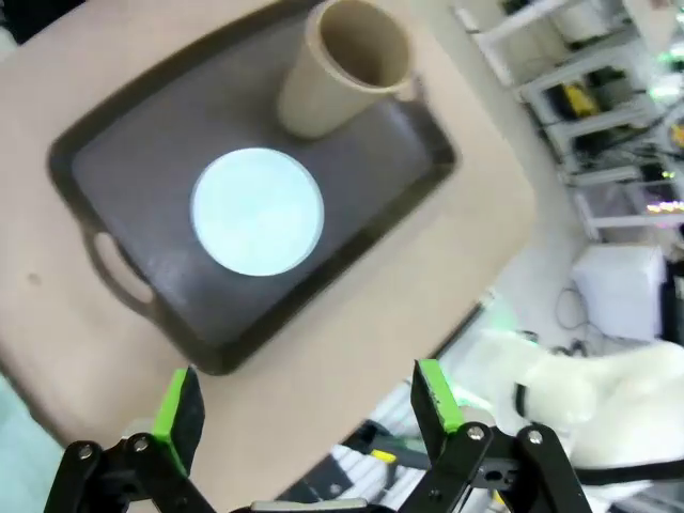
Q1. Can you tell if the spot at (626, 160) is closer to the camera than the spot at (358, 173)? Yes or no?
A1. No

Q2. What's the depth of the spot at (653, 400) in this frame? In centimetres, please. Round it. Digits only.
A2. 32

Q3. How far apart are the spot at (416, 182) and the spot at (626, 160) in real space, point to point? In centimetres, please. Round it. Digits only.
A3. 180

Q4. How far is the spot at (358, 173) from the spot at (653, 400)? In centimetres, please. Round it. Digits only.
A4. 45

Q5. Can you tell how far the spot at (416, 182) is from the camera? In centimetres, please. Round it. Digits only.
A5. 45

